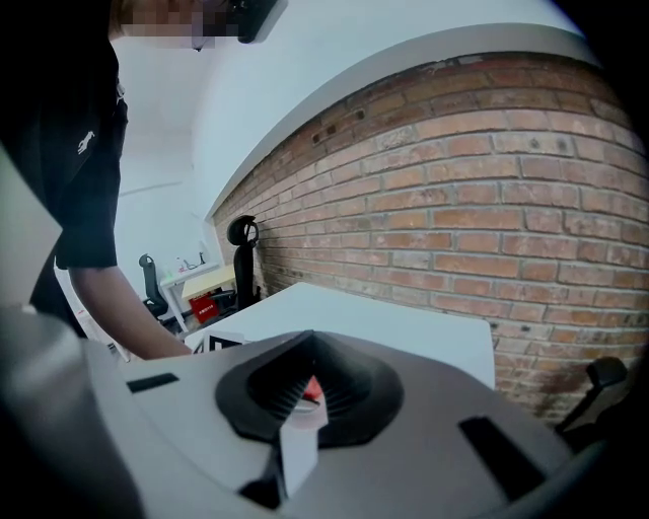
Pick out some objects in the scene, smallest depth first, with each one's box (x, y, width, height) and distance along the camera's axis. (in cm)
1. white desk: [185, 283, 310, 105]; 36.9 cm
2. black office chair: [203, 215, 58, 112]; 78.7 cm
3. red box: [189, 293, 30, 30]; 165.4 cm

